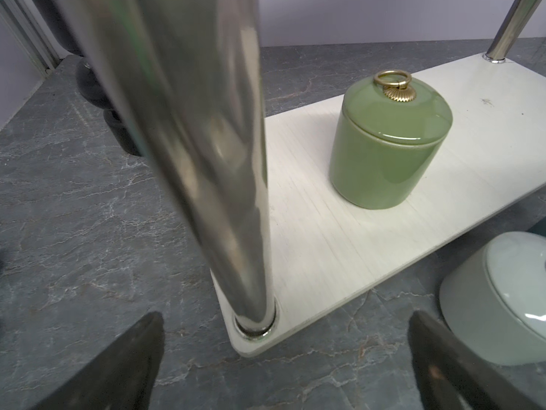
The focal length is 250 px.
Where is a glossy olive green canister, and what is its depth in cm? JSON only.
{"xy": [394, 125], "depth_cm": 15.9}
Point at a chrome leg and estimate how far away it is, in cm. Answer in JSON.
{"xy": [498, 47], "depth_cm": 35.6}
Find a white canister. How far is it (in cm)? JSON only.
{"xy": [527, 305], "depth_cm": 15.1}
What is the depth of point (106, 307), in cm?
22.5
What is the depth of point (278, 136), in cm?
27.0
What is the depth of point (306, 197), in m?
0.221
